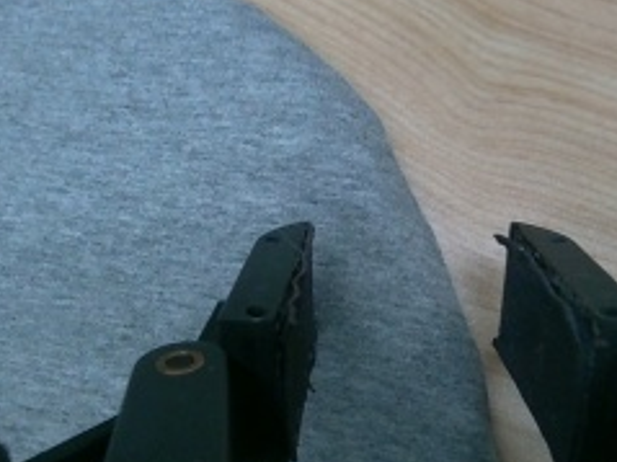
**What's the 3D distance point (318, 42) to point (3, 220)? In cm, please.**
8.1 centimeters

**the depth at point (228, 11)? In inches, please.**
5.4 inches

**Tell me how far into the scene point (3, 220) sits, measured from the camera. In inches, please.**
5.0 inches

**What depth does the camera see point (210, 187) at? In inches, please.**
4.7 inches

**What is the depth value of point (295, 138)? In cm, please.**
11.8 centimeters

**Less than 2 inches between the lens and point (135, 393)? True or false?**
false

